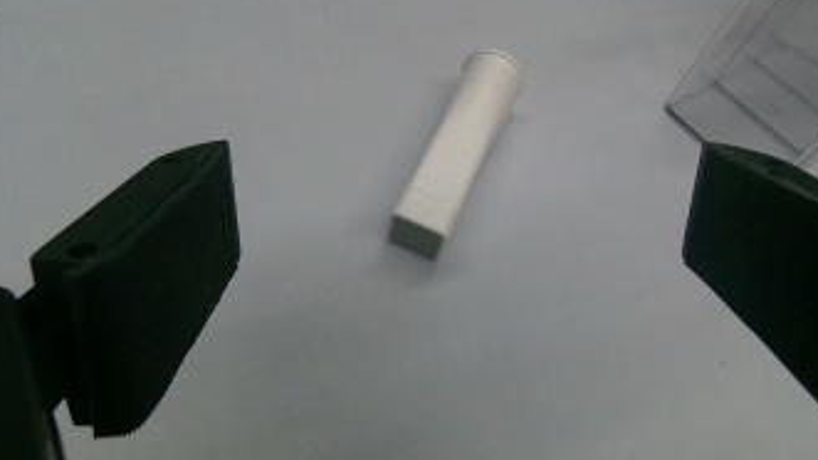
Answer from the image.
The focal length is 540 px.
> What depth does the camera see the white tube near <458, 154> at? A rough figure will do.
19 centimeters
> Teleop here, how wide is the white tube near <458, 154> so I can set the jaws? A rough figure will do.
2 centimeters
